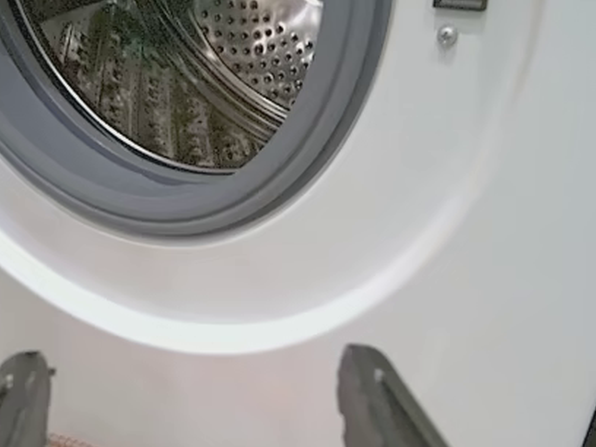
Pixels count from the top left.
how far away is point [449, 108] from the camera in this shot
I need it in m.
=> around 0.352 m
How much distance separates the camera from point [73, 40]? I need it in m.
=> around 0.605 m
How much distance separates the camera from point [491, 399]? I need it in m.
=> around 0.402 m
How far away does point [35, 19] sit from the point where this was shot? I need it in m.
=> around 0.542 m
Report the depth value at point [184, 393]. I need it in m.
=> around 0.517 m
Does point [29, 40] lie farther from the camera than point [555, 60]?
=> yes
